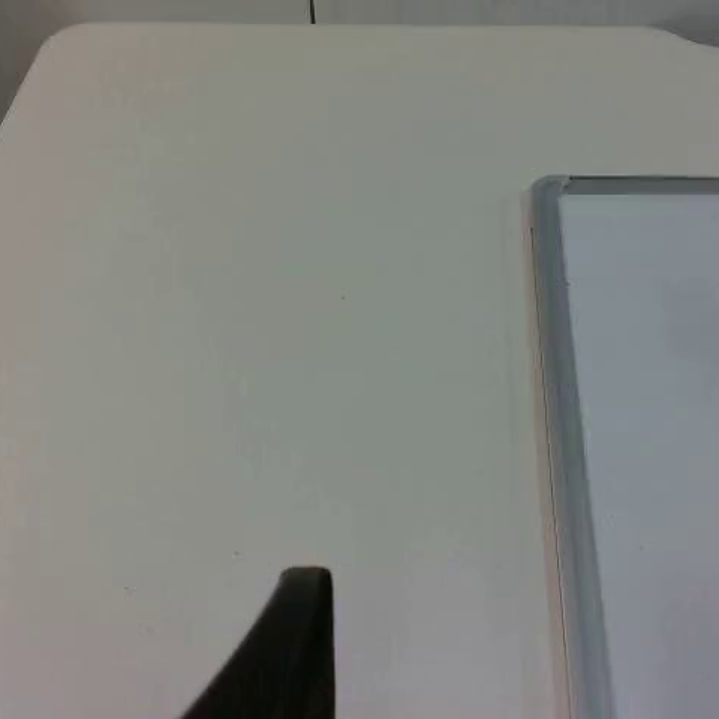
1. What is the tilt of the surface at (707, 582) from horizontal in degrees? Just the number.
0
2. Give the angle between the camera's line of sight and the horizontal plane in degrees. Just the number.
48
